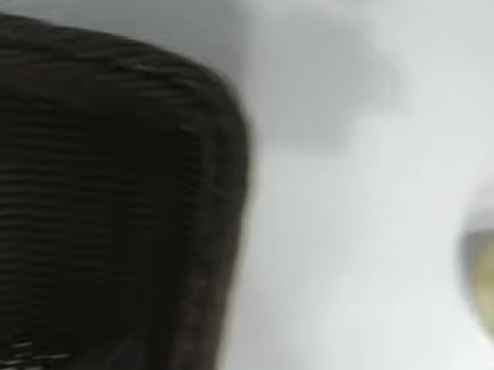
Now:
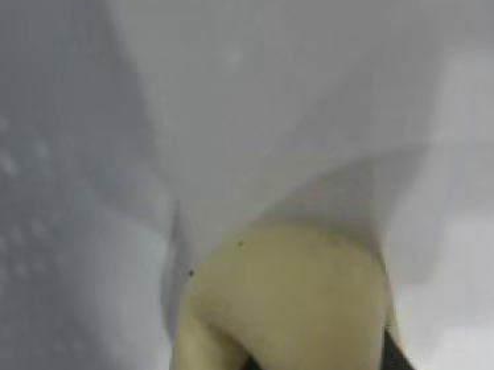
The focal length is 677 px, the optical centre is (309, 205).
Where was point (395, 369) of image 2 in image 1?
on the gripper
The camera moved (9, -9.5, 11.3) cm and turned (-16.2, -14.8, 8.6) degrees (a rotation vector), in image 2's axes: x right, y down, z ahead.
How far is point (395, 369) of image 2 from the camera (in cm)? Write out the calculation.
Same point in image 1: it moves with the camera, so can't triangulate
Depth by eye ≈ 10.1 cm
